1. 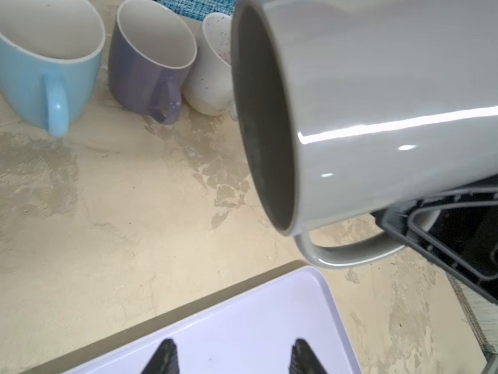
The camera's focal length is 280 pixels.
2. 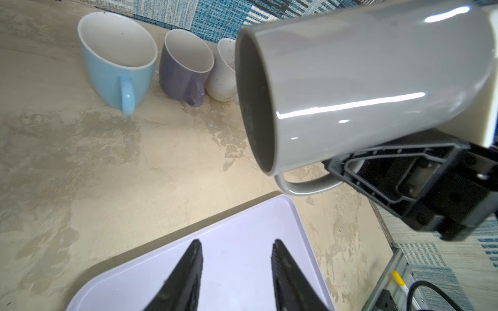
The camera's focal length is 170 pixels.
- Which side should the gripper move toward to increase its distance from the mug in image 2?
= right
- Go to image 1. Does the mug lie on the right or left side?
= left
